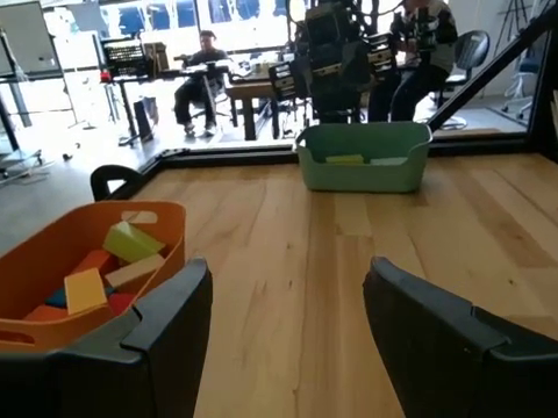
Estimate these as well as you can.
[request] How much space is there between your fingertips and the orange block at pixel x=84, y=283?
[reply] Roughly 25.9 cm.
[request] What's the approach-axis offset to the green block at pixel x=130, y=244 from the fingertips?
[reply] It's 26.6 cm.
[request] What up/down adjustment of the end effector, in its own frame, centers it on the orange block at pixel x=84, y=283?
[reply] You'd move 10.9 cm down.
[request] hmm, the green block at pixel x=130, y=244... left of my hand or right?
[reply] left
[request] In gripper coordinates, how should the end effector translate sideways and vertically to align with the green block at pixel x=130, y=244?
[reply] Shift 14.0 cm left and 11.2 cm down.
